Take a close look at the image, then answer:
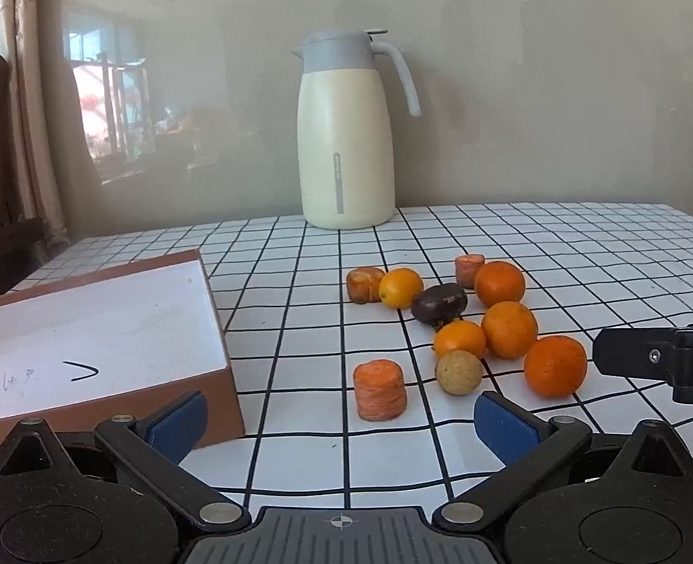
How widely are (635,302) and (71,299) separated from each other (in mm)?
526

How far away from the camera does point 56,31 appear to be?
52.2 cm

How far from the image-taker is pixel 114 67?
56.7 centimetres

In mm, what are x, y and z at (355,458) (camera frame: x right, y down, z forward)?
(4, 88, 193)

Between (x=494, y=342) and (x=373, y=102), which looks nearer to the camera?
(x=494, y=342)

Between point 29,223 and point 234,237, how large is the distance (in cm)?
40.9

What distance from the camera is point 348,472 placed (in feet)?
0.607

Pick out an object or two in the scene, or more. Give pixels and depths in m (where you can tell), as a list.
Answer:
- dark fruit (439, 305): 0.289 m
- tan ball (459, 372): 0.223 m
- brown box (221, 356)
- cream jug (346, 135): 0.501 m
- checked worktop (590, 256): 0.419 m
- orange (556, 366): 0.210 m

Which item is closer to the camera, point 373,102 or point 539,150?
point 373,102

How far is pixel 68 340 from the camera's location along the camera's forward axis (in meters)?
0.306

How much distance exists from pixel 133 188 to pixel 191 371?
52.6 centimetres

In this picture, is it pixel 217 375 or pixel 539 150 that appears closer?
pixel 217 375

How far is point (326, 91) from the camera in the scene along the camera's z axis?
48.6cm

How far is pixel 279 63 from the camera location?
58.3 centimetres

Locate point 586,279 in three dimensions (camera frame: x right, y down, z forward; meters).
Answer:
(0.240, -0.004, 0.363)

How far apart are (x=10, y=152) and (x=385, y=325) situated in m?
0.737

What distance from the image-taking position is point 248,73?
0.588 metres

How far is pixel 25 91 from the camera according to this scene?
1.694 ft
